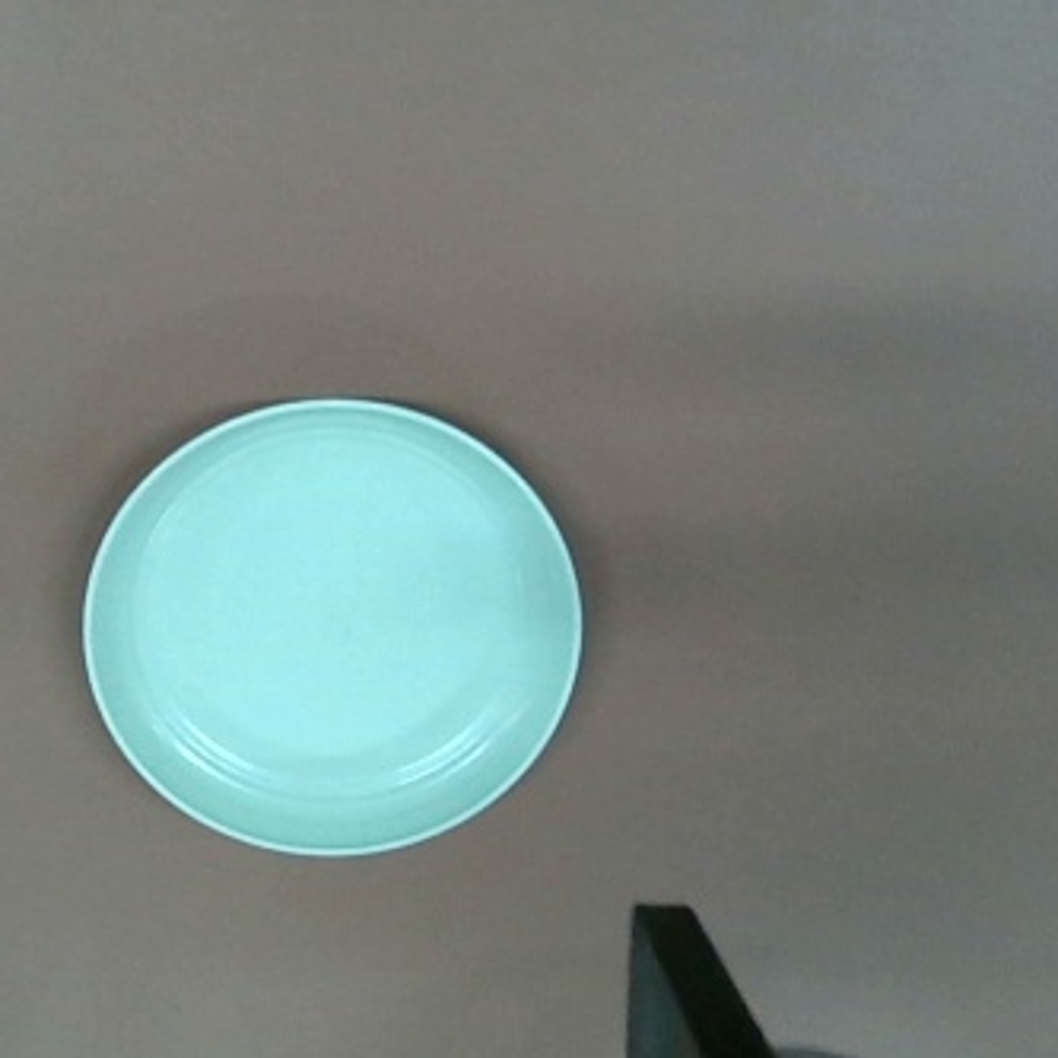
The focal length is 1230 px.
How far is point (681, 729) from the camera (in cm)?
53.3
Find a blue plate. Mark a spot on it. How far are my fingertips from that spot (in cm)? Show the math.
Where the fingertips would meet: pixel (282, 932), depth ≈ 16.4 cm
Blue plate: pixel (338, 598), depth ≈ 50.8 cm
Forward = object depth − fingertip depth = 50.8 − 16.4 = 34.4 cm
Right of the fingertips ≈ 0.0 cm
Down from the fingertips ≈ -1.3 cm
Total distance = √(forward² + right² + down²) = √(34.4² + 0.0² + (-1.3)²) = 34.4 cm
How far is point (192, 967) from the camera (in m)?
0.565
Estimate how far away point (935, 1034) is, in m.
0.581
